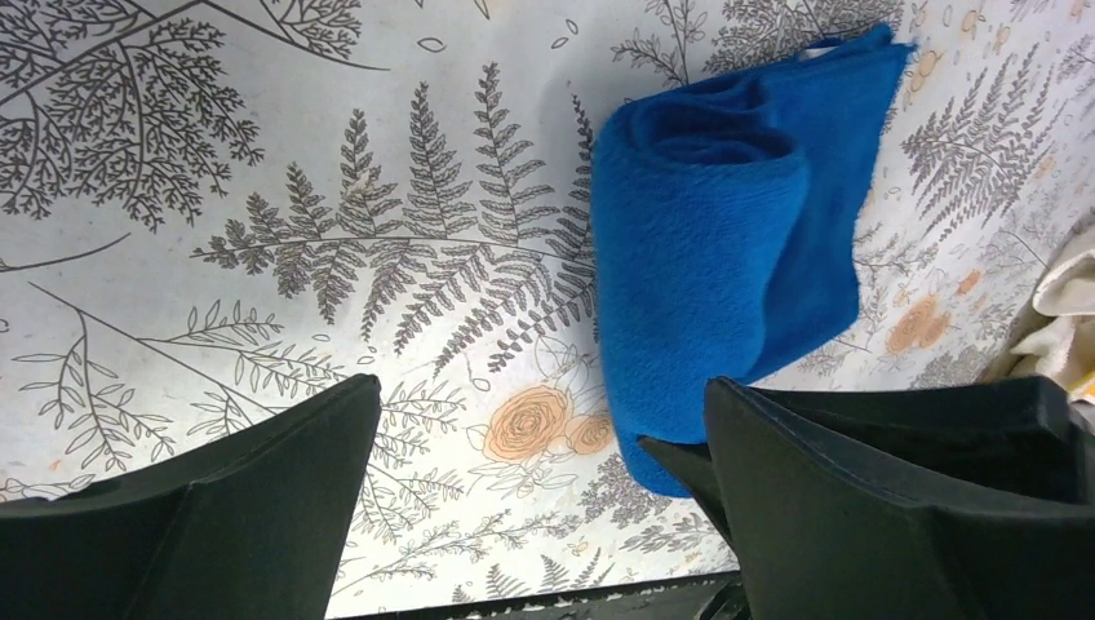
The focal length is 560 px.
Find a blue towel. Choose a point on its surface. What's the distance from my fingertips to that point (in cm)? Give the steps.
Where the fingertips would meet: pixel (540, 388), depth: about 14.9 cm
Blue towel: pixel (723, 247), depth: about 16.0 cm
Forward = object depth - fingertip depth = 16.0 - 14.9 = 1.1 cm
Right of the fingertips: about 5.3 cm
Down from the fingertips: about -3.9 cm
Distance = sqrt(forward^2 + right^2 + down^2) = sqrt(1.1^2 + 5.3^2 + (-3.9)^2) = 6.7 cm
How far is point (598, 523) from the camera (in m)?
0.304
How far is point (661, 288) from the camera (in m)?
0.170
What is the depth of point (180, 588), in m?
0.070
